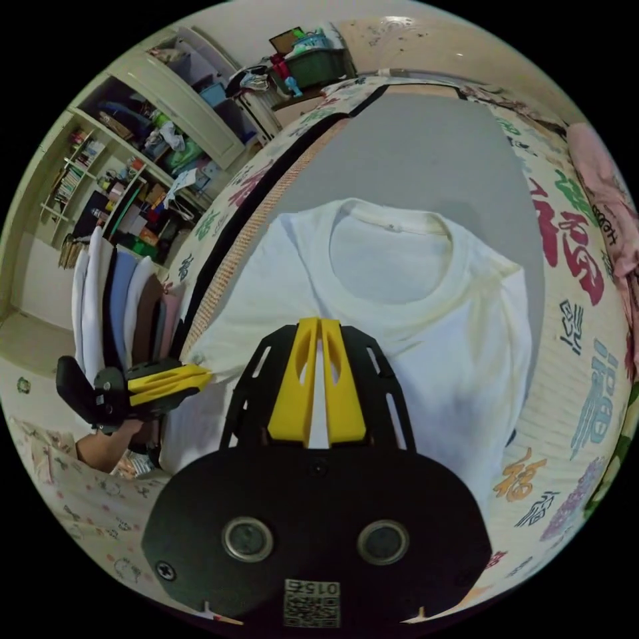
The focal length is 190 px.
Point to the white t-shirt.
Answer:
(413, 313)

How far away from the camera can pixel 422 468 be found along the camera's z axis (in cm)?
4.3

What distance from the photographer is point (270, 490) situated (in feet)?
0.128

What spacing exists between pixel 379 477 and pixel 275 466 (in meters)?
0.030

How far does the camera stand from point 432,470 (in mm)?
43

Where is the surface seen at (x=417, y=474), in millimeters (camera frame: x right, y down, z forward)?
(29, 44, 42)

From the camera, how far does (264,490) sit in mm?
39

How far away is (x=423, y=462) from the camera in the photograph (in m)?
0.045

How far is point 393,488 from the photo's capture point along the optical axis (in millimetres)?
40

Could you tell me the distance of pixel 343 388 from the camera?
7.7 centimetres

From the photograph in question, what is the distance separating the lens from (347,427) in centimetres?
6.3

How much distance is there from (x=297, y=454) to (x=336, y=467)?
0.040ft

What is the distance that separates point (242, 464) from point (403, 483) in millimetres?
48

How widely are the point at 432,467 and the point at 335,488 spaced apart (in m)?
0.032

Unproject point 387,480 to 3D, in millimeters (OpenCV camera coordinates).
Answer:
(19, 43, 42)
